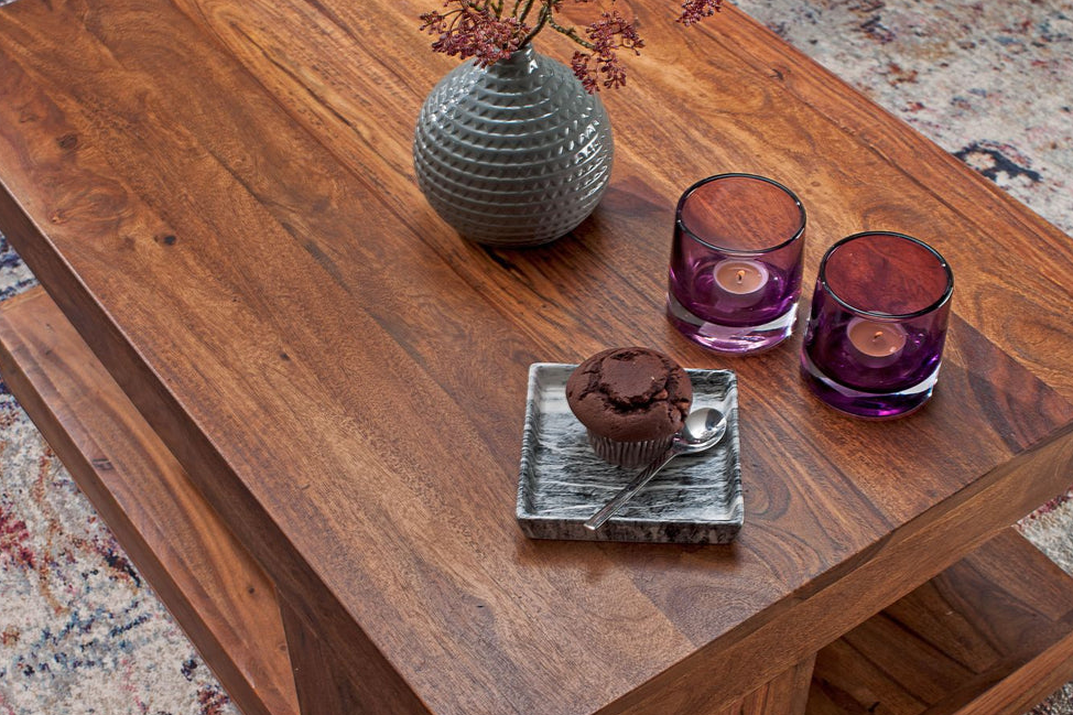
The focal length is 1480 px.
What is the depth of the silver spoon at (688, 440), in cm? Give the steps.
Opposite edges: (713, 406), (592, 531)
True size across the line of sight ≈ 12.2 cm
Apparent size = √((713 − 592)² + (531 − 406)²) = 174 px
Depth = focal length × true size / apparent size = 1480 × 12.2 / 174 = 103.8 cm
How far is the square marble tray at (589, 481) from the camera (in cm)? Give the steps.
Opposite edges: (521, 452), (739, 452)
True size across the line of sight ≈ 14.9 cm
Apparent size = 739 − 521 = 218 px
Depth = focal length × true size / apparent size = 1480 × 14.9 / 218 = 101.2 cm
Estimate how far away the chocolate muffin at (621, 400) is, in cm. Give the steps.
Opposite edges: (566, 399), (692, 399)
True size across the line of sight ≈ 8.5 cm
Apparent size = 692 − 566 = 126 px
Depth = focal length × true size / apparent size = 1480 × 8.5 / 126 = 99.8 cm
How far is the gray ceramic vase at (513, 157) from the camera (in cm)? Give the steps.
Opposite edges: (412, 145), (614, 145)
True size across the line of sight ≈ 15.8 cm
Apparent size = 614 − 412 = 202 px
Depth = focal length × true size / apparent size = 1480 × 15.8 / 202 = 115.8 cm
